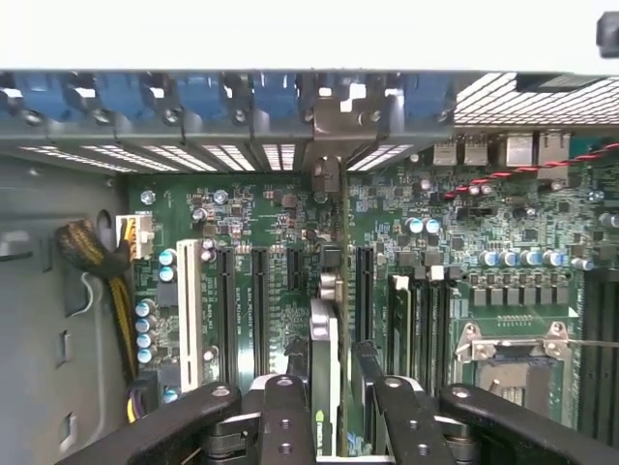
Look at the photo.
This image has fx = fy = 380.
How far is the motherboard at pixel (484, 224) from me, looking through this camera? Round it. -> approximately 0.23 metres
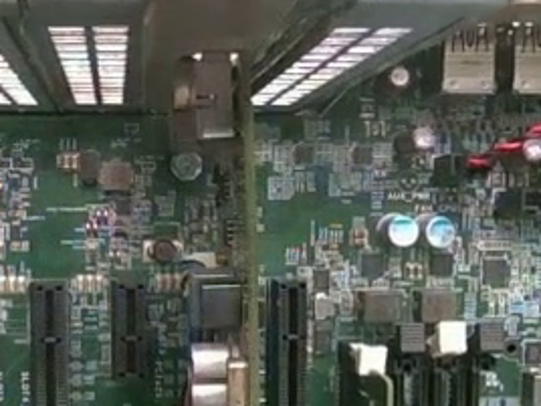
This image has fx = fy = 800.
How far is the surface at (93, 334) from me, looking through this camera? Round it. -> approximately 0.20 metres
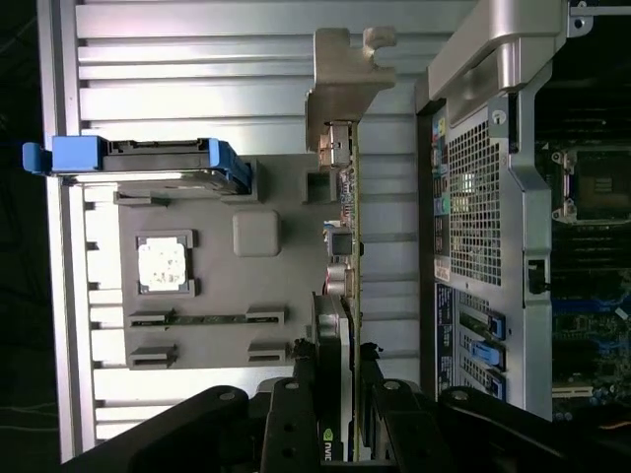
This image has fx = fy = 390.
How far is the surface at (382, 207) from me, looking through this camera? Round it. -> approximately 0.39 metres
